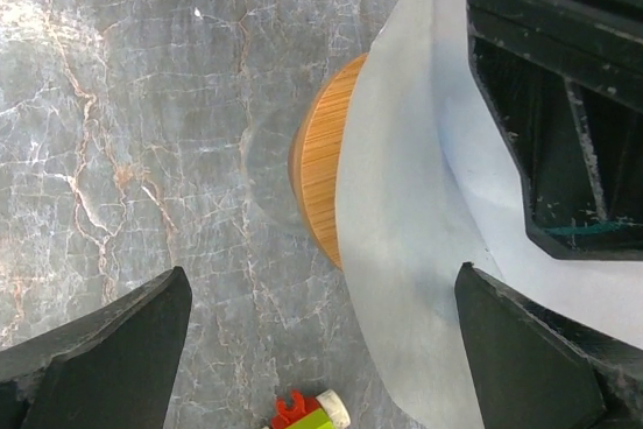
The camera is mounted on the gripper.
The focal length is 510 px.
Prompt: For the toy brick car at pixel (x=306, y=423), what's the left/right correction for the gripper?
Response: Left: 0.4 inches

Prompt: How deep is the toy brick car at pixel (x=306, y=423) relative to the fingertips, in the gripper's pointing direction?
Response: 0.7 inches

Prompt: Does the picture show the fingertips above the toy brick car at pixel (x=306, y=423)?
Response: Yes

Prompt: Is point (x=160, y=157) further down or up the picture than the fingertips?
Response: Up

